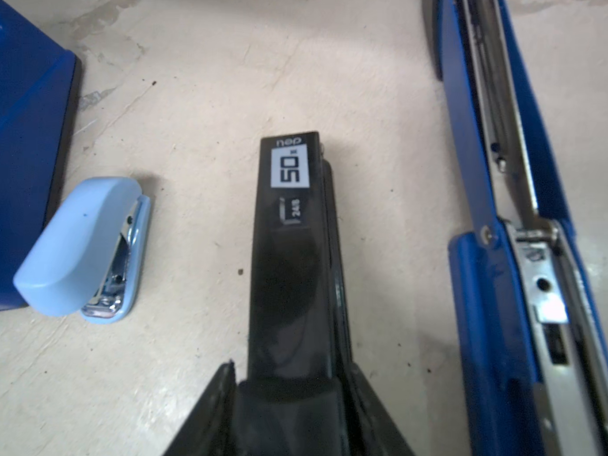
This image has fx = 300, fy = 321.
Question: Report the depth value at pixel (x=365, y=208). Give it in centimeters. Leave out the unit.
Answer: 13.6

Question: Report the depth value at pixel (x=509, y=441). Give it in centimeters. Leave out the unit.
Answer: 9.8

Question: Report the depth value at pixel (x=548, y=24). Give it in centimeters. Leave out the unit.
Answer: 15.1

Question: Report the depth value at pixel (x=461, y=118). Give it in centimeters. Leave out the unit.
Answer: 12.3

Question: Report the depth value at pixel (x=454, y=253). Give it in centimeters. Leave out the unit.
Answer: 12.0

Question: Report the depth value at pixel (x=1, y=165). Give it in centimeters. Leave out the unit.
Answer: 13.1

